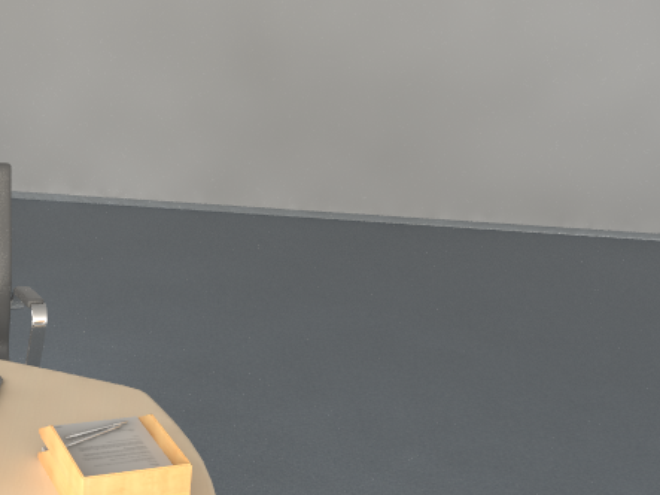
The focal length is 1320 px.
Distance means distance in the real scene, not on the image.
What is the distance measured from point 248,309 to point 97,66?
179 cm

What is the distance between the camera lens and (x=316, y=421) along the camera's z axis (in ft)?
15.8

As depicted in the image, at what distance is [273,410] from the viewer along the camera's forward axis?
485cm

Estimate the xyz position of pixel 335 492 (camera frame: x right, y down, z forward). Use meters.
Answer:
(0.01, 0.79, 4.33)

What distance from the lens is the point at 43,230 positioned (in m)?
6.47

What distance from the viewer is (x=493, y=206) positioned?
23.8ft

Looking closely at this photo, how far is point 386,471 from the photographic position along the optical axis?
451 centimetres

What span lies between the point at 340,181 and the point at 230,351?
202cm

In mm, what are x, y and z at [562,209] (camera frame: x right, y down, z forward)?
(1255, -211, 7320)

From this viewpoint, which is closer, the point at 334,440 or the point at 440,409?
the point at 334,440

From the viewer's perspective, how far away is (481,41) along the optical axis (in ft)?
22.8

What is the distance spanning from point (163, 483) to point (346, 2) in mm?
4567

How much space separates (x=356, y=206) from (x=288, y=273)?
1.04m

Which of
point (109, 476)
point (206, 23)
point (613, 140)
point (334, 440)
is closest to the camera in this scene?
point (109, 476)

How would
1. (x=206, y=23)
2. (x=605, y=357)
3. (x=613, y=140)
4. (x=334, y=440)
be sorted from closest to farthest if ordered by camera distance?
(x=334, y=440), (x=605, y=357), (x=206, y=23), (x=613, y=140)

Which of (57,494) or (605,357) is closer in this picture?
(57,494)

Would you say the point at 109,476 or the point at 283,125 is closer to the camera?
the point at 109,476

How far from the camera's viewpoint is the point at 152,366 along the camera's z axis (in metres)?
5.09

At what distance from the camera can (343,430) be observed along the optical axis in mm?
4765

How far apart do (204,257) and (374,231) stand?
3.53 ft

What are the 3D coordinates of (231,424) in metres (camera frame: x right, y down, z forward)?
(-0.35, 0.62, 4.70)

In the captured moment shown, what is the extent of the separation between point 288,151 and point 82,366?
7.71 feet

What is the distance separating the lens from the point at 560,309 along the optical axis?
20.3 ft
